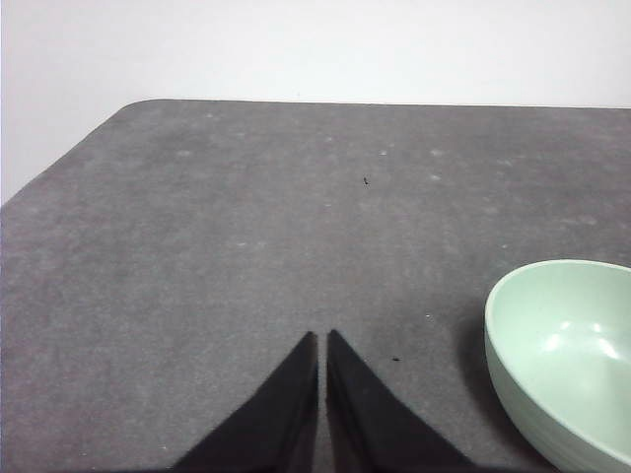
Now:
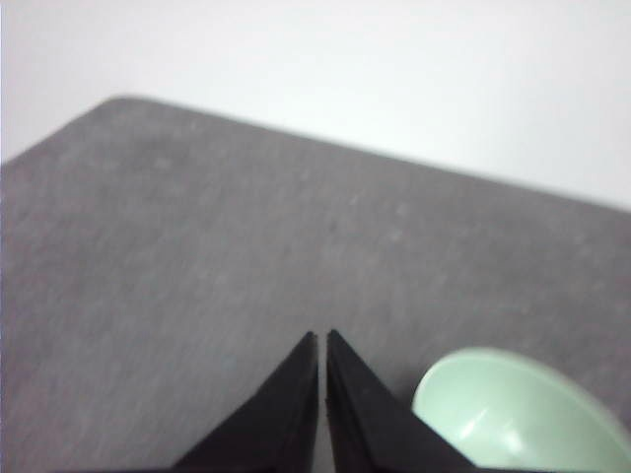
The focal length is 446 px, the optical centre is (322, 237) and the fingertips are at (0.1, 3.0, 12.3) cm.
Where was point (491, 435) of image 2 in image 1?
[581, 342]
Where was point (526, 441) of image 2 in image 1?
[622, 345]
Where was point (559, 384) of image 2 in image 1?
out of view
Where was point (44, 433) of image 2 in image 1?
[106, 410]
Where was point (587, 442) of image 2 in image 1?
out of view
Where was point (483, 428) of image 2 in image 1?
[570, 337]
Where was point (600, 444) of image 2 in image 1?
out of view
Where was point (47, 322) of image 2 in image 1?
[94, 310]
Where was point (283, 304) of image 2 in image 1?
[327, 258]
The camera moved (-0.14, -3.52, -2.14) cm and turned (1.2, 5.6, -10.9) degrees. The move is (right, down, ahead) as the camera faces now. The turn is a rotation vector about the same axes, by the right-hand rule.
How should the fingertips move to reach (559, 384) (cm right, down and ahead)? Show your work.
In image 1: out of view, so can't triangulate
Estimated depth ~ 29.5 cm
Right of the camera ~ 15.5 cm
Down from the camera ~ 9.7 cm
Offset = (right, down, depth) - fingertips = (15.5, 9.7, 29.5) - (0.1, 3.0, 12.3) = (15.4, 6.7, 17.2) cm
Would closing now pinch that exact spot? no
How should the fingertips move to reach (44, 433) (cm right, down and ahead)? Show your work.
In image 1: (106, 410)
Lens distortion: small
Corrected for the turn = (106, 410) rotated by (-1.2, -5.6, 10.9) degrees = (15, 380)
Parallax in y = 380 - 433 = -53 px
Pixels from centre = 380 - 237 = 143 px
Depth = (focal length * move down - pixels from centre * move ahead) / parallax = (446 * (-3.52) - 143 * (-2.14)) / (-53) = (-1569.92 - (-306.02)) / (-53) = -1263.9 / (-53) = 23.8 cm
Right of the camera = (x - centre x) * depth / focal length = (44 - 322) * 23.8 / 446 = -14.8 cm
Down from the camera = (y - centre y) * depth / focal length = (433 - 237) * 23.8 / 446 = 10.5 cm
Offset = (right, down, depth) - fingertips = (-14.8, 10.5, 23.8) - (0.1, 3.0, 12.3) = (-14.9, 7.5, 11.5) cm
Would closing now pinch that exact spot? no
